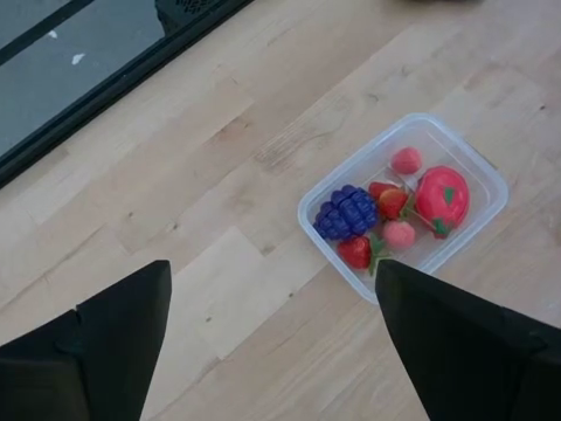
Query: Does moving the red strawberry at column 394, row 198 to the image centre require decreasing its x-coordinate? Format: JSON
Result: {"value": "yes"}
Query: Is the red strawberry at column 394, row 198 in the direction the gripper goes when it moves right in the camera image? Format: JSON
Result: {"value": "yes"}
